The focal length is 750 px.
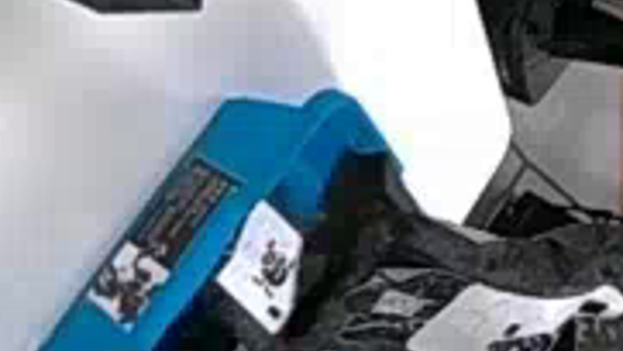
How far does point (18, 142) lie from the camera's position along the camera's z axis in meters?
0.354

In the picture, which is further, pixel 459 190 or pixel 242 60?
pixel 459 190

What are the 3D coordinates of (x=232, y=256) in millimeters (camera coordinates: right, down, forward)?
(-41, 44, 422)

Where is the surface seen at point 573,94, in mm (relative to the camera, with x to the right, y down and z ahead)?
(1287, -403, 3518)

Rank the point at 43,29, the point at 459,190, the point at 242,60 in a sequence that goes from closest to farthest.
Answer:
the point at 43,29 < the point at 242,60 < the point at 459,190

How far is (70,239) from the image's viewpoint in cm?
39.7

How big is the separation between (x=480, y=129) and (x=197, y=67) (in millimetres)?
391

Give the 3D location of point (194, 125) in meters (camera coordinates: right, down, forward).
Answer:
(-0.061, -0.027, 0.428)

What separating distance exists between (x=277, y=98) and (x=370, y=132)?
7.8 cm

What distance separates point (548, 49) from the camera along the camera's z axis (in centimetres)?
192.3

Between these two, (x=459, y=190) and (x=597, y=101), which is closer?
(x=459, y=190)

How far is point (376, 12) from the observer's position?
0.513 m

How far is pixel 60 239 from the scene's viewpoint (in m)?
0.393

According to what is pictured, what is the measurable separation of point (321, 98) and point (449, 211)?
40.5cm

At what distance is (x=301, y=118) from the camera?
1.265ft

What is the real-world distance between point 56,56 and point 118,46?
3.1cm

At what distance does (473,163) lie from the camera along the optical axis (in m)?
0.752

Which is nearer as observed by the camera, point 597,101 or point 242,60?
point 242,60

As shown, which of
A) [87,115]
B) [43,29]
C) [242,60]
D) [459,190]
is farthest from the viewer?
[459,190]

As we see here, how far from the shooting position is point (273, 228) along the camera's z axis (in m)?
0.447

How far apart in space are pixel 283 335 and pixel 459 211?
14.52 inches

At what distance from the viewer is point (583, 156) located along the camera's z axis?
410.4cm

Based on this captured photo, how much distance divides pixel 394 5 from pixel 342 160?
0.144 m
